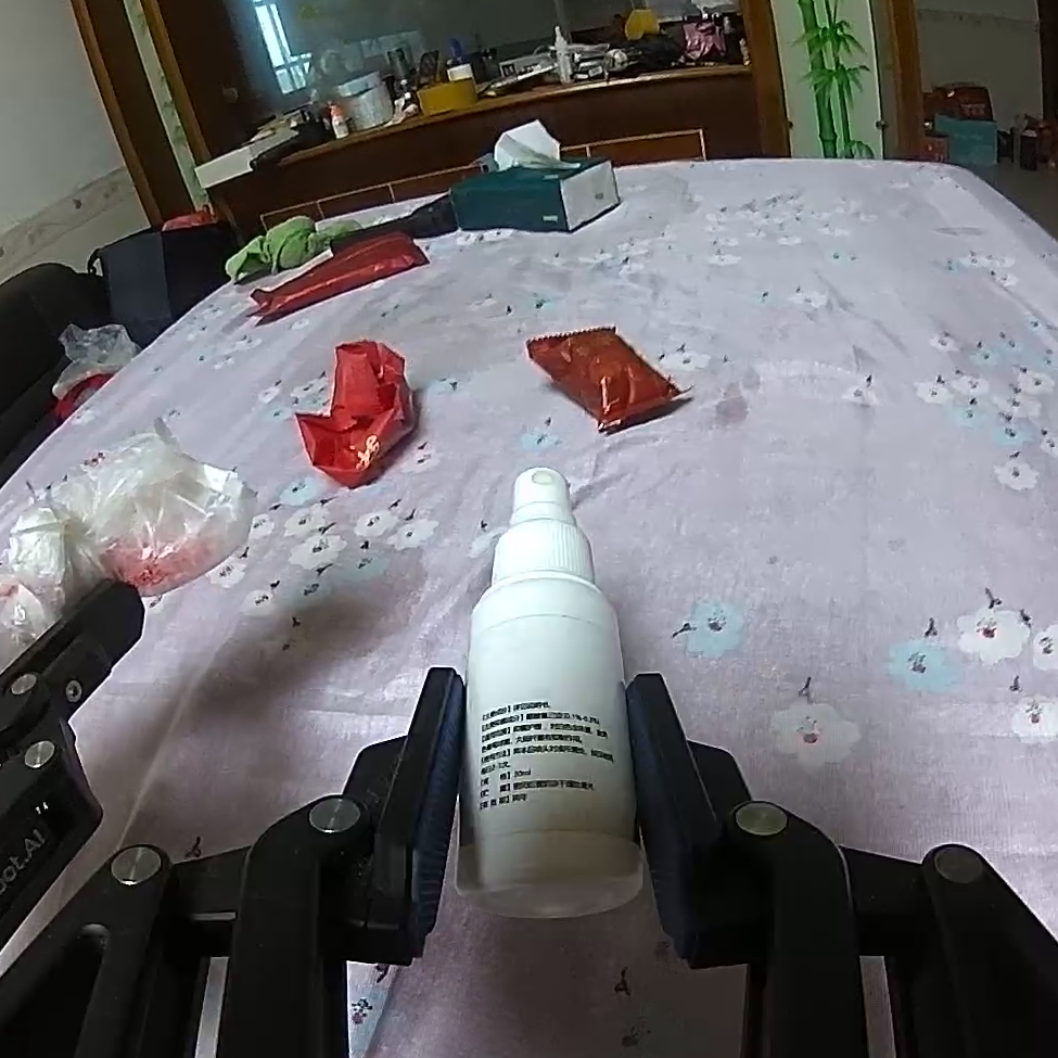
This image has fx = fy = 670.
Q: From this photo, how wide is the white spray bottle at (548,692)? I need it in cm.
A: 2.7
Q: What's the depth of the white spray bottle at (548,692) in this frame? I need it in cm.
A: 10.6
